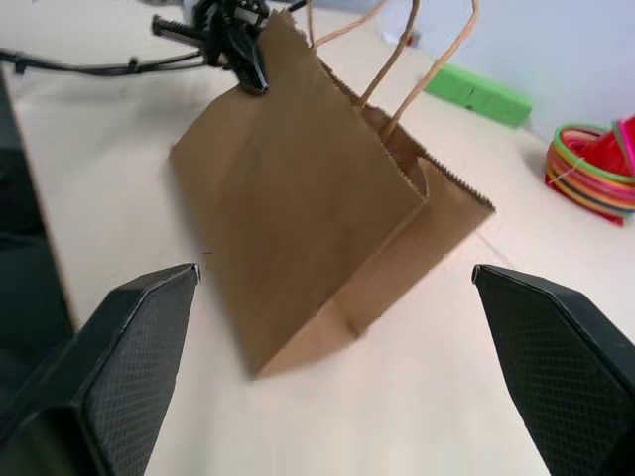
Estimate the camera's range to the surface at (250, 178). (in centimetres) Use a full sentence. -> The distance from the camera to the surface at (250, 178) is 25.0 centimetres.
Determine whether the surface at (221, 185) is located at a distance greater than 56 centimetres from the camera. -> No
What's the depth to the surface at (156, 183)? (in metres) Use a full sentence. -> Relative to the camera, the surface at (156, 183) sits at a depth of 0.320 metres.
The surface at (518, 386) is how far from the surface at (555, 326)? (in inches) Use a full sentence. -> From the surface at (555, 326) to the surface at (518, 386) it is 0.8 inches.
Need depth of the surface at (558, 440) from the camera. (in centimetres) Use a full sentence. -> From the lens, the surface at (558, 440) is about 6.8 centimetres away.
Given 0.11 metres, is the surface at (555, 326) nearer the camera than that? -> Yes
